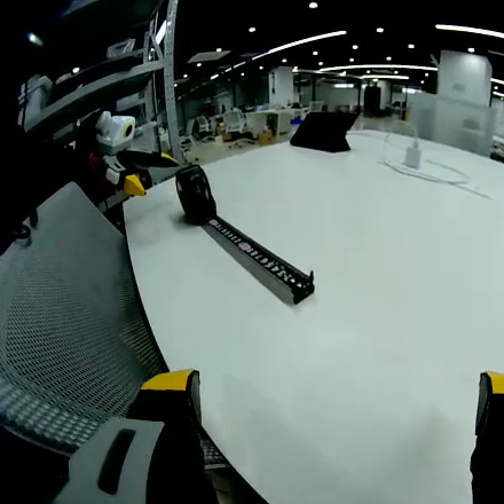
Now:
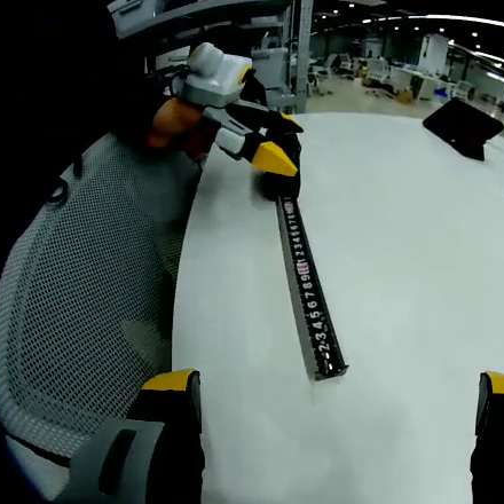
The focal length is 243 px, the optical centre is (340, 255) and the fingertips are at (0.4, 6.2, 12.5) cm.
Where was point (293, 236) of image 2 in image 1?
[230, 237]
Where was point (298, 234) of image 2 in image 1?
[230, 232]
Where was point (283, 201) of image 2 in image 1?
[207, 220]
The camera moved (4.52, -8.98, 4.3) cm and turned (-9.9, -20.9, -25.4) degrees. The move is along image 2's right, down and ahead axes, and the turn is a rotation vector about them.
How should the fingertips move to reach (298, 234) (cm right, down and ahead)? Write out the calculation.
In image 1: (230, 232)
Lens distortion: too large to triangulate
Depth by eye ≈ 25.4 cm
Right of the camera = (x - centre x) · depth / focal length = (298 - 340) · 25.4 / 243 = -4.4 cm
Down from the camera = (y - centre y) · depth / focal length = (234 - 255) · 25.4 / 243 = -2.2 cm
Offset = (right, down, depth) - fingertips = (-4.4, -2.2, 25.4) - (0.4, 6.2, 12.5) = (-4.8, -8.4, 12.9) cm
Between the fingers? no
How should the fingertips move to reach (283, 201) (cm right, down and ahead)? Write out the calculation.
In image 1: (207, 220)
Lens distortion: too large to triangulate
Depth by eye ≈ 29.0 cm
Right of the camera ≈ -7.0 cm
Down from the camera ≈ -6.7 cm
Offset = (right, down, depth) - fingertips = (-7.0, -6.7, 29.0) - (0.4, 6.2, 12.5) = (-7.4, -12.9, 16.5) cm
Between the fingers? no
